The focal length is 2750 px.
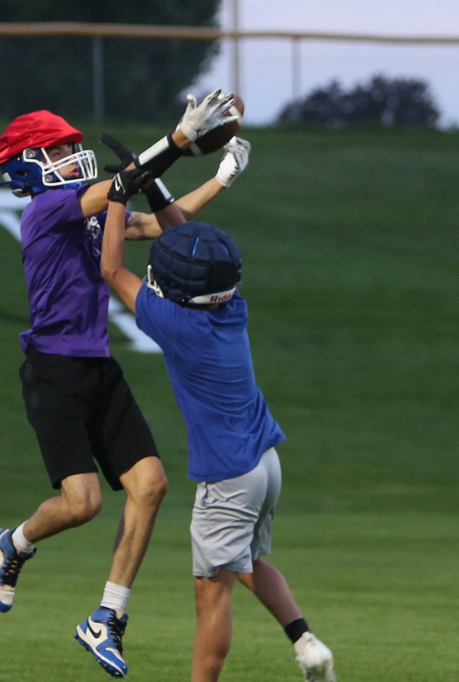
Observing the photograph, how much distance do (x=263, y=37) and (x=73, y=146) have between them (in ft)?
150

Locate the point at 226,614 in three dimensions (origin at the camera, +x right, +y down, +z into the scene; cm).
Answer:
(-1, 118, 1195)

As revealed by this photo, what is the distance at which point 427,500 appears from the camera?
3347 centimetres

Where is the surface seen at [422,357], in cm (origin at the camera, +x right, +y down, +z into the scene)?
(335, 29, 4782)

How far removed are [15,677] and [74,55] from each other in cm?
4991

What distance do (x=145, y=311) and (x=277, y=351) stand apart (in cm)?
3579

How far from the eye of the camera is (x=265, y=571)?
12.7m

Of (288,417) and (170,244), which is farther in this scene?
(288,417)

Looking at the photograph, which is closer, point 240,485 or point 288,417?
point 240,485

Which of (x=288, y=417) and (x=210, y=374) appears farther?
(x=288, y=417)

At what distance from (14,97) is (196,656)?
2307 inches

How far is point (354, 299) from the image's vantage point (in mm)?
53136

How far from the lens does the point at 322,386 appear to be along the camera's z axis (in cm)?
4469

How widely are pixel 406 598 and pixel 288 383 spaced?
23203mm

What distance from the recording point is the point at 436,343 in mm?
49230

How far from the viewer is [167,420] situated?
4049 cm

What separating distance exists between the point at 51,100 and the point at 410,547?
38456 millimetres

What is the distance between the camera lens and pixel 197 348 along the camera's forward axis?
1165cm

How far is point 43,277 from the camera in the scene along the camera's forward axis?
1316 centimetres

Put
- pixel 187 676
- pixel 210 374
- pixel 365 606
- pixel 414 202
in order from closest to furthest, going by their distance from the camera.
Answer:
pixel 210 374
pixel 187 676
pixel 365 606
pixel 414 202

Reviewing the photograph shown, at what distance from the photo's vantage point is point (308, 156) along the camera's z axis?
67.8m

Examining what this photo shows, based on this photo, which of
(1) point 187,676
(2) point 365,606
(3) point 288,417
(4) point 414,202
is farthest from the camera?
(4) point 414,202

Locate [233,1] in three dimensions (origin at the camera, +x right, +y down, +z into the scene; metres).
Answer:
(0.09, -8.06, 65.60)
